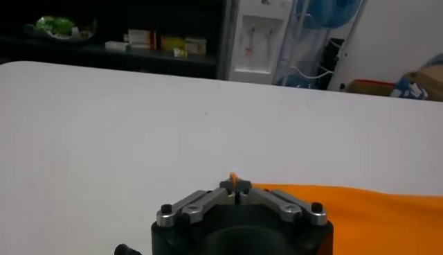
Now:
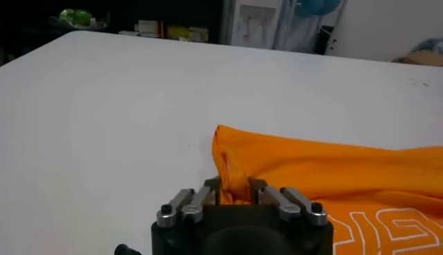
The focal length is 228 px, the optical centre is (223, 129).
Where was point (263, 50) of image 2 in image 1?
[286, 90]
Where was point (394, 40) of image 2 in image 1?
[407, 54]
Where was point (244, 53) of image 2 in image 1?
[262, 97]
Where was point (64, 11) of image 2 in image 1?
[42, 19]
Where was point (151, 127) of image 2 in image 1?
out of view
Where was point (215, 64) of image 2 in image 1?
[222, 123]
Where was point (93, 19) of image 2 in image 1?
[76, 29]
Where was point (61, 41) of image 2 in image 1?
out of view
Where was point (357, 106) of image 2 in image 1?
out of view
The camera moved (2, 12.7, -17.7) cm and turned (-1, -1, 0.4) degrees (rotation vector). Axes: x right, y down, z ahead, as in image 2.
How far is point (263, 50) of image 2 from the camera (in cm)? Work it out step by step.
Same point in image 1: (286, 90)
Lens distortion: small
Corrected for the turn = (286, 90) rotated by (1, 1, -0.4) degrees = (290, 85)
Disparity in y = 85 - 50 = 35 px
Pixels from centre = 85 - 129 = -44 px
Depth = (focal length * move down - pixels from centre * move ahead) / disparity = (228 * 12.7 - (-44) * (-17.7)) / 35 = (2895.6 - 778.8) / 35 = 2116.8 / 35 = 60.5 cm
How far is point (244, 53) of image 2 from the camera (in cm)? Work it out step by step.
Same point in image 1: (262, 97)
Lens distortion: small
Corrected for the turn = (262, 97) rotated by (1, 1, -0.4) degrees = (266, 93)
Disparity in y = 93 - 53 = 40 px
Pixels from centre = 93 - 129 = -36 px
Depth = (focal length * move down - pixels from centre * move ahead) / disparity = (228 * 12.7 - (-36) * (-17.7)) / 40 = (2895.6 - 637.2) / 40 = 2258.4 / 40 = 56.5 cm
